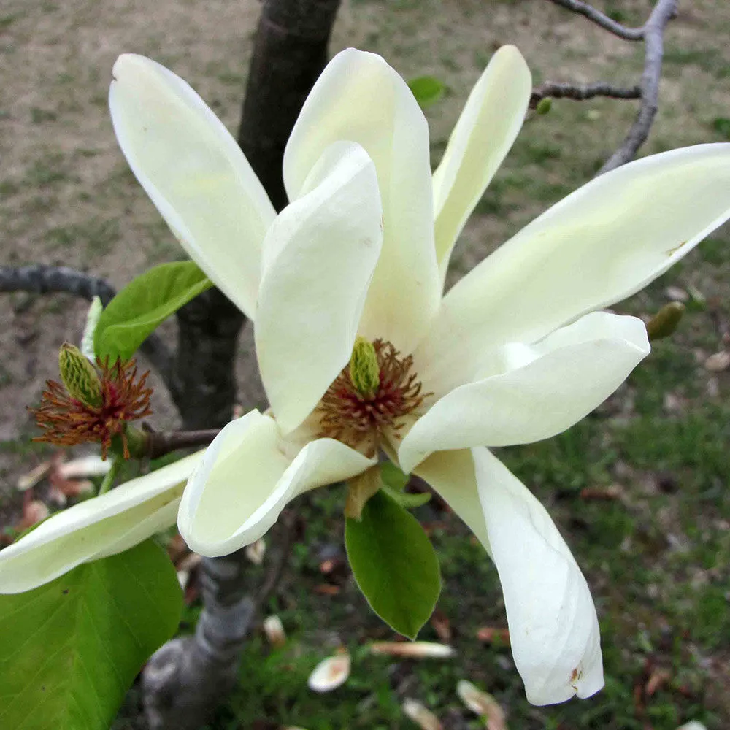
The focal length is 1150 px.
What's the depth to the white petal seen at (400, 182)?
About 296 mm
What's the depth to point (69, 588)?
About 297 mm
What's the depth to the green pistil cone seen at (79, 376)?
About 300 mm
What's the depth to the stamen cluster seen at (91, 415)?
About 307 mm
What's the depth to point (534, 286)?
About 303 mm
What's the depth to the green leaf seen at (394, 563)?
About 300 mm
